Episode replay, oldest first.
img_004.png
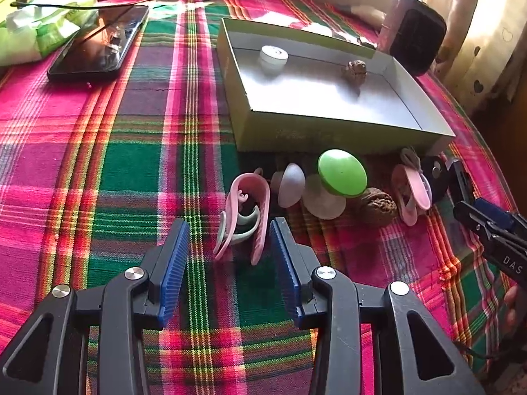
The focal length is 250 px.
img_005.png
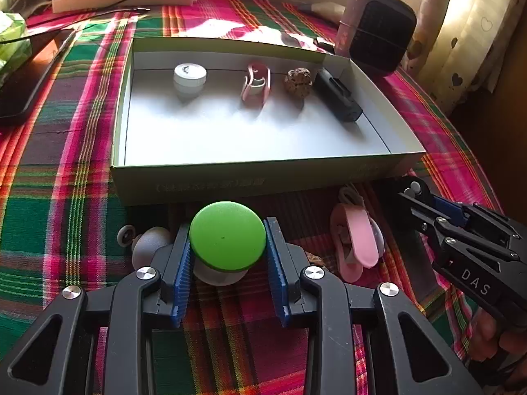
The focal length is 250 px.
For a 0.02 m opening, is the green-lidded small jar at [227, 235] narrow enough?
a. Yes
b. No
b.

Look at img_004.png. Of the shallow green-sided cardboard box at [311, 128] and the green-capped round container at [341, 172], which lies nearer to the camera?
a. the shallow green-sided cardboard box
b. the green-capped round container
b.

